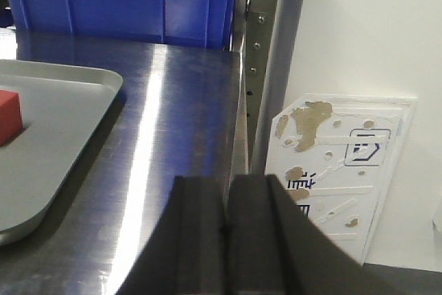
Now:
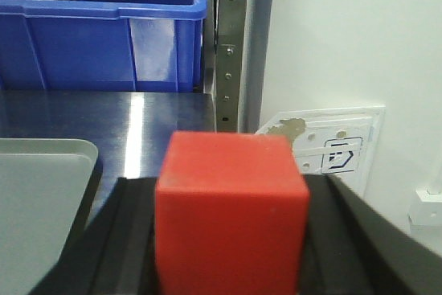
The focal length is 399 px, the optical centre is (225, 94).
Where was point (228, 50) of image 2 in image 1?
[260, 17]
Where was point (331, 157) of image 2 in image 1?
[356, 148]
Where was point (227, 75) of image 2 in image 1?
[256, 44]
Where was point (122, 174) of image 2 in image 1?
[145, 106]
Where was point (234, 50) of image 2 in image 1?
[265, 18]
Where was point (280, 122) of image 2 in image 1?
[306, 104]
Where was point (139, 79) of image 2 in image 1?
[168, 32]
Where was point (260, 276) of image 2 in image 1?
out of view
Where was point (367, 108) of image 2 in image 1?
[399, 98]
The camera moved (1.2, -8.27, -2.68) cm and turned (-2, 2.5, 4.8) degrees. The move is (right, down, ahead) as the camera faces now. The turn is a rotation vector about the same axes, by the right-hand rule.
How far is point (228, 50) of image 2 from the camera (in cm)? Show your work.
Same point in image 1: (260, 17)
Lens distortion: small
Without the rotation = (260, 17) rotated by (2, -2.5, -4.8) degrees = (236, 1)
Parallax in y = 1 - 50 = -49 px
Pixels from centre = 1 - 94 = -93 px
Depth = (focal length * move down - pixels from centre * move ahead) / parallax = (399 * (-8.27) - (-93) * (-2.68)) / (-49) = (-3299.73 - 249.24) / (-49) = -3548.97 / (-49) = 72.4 cm
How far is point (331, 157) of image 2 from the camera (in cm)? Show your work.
Same point in image 1: (356, 148)
Lens distortion: small
Without the rotation = (356, 148) rotated by (2, -2.5, -4.8) degrees = (340, 123)
Parallax in y = 123 - 157 = -34 px
Pixels from centre = 123 - 94 = 29 px
Depth = (focal length * move down - pixels from centre * move ahead) / parallax = (399 * (-8.27) - 29 * (-2.68)) / (-34) = (-3299.73 - (-77.72)) / (-34) = -3222.01 / (-34) = 94.8 cm
